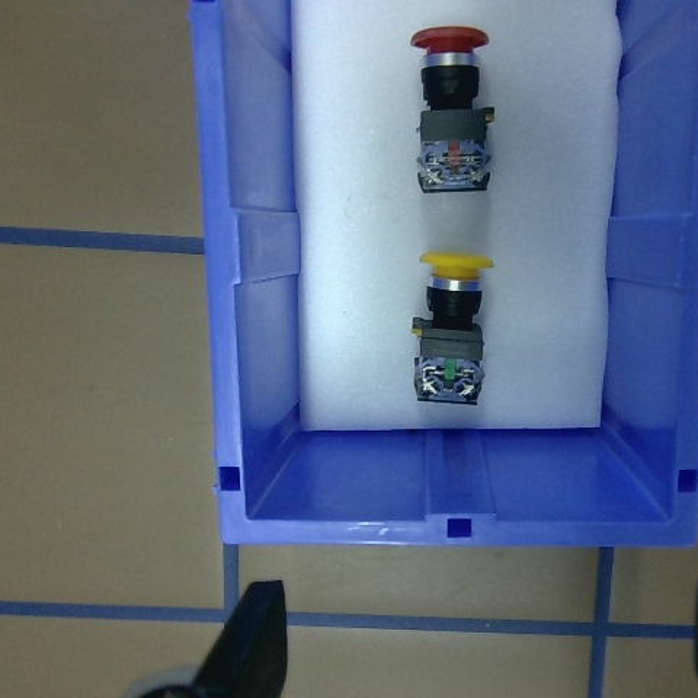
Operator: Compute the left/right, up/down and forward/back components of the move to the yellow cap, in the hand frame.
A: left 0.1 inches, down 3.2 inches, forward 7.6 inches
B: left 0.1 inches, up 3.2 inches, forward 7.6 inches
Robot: B
